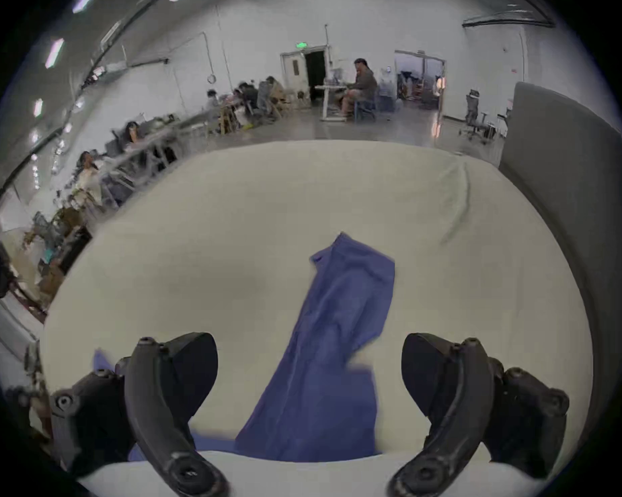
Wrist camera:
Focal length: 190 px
The depth of the surface at (274, 124) is 370.9 cm.
The distance separating the surface at (337, 86) and the surface at (274, 124) is roughly 166.3 cm.
The z-distance from the camera to the surface at (436, 224) is 36.5 cm.
